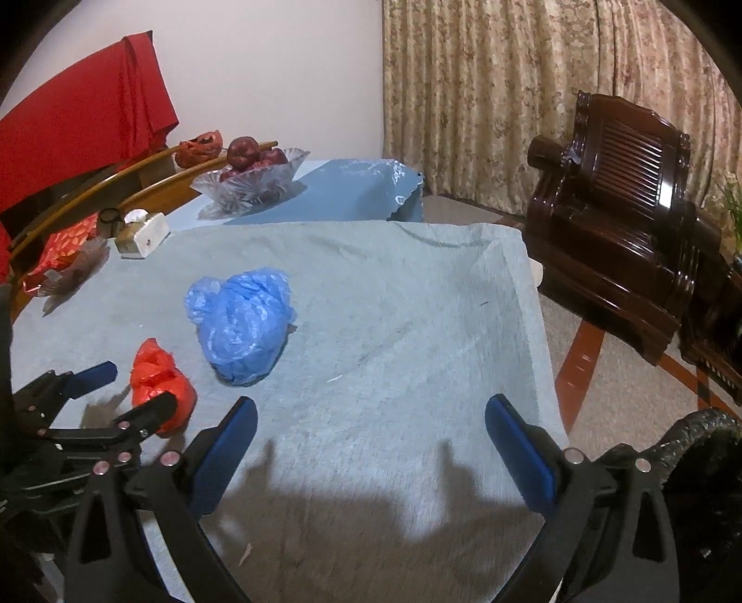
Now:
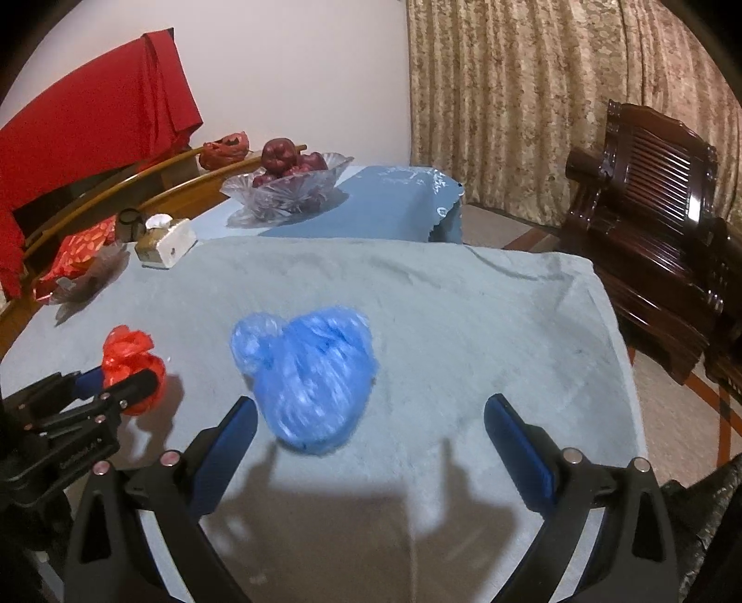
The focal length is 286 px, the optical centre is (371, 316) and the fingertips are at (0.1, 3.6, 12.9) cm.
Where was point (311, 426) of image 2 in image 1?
[232, 352]
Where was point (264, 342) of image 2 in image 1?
[209, 298]
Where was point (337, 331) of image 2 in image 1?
[260, 284]
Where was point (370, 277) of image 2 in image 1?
[308, 252]
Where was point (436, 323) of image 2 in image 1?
[356, 285]
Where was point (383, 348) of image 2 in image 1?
[308, 305]
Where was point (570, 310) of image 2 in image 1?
[481, 270]
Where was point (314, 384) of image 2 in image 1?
[236, 320]
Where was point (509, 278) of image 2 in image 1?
[432, 247]
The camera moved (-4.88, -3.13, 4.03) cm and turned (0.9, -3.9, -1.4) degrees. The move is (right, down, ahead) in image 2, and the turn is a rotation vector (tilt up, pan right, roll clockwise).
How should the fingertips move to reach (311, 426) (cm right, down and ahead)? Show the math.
Same point in image 1: (232, 352)
Lens distortion: small
Corrected for the turn = (232, 352) rotated by (-0.9, 3.9, 1.4) degrees = (254, 352)
Shift in y = 352 − 426 = -74 px
Pixels from centre = 352 − 316 = 36 px
Depth = (focal length × move down − pixels from centre × move ahead) ÷ shift = (286 × (-3.13) − 36 × 4.03) ÷ (-74) = (-895.18 − 145.08) ÷ (-74) = -1040.26 ÷ (-74) = 14.1 cm
Right of the camera ≈ -3.2 cm
Down from the camera ≈ 5.9 cm
Offset = (right, down, depth) − fingertips = (-3.2, 5.9, 14.1) − (0.1, 3.6, 12.9) = (-3.3, 2.3, 1.2) cm
Between the fingers? no
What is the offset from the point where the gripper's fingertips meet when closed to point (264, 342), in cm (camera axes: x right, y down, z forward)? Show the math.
Same point in image 1: (209, 298)
Lens distortion: too large to triangulate
Depth by eye ≈ 17.4 cm
Right of the camera ≈ -6.9 cm
Down from the camera ≈ 1.7 cm
Offset = (right, down, depth) − fingertips = (-6.9, 1.7, 17.4) − (0.1, 3.6, 12.9) = (-7.0, -1.9, 4.5) cm
Between the fingers? no
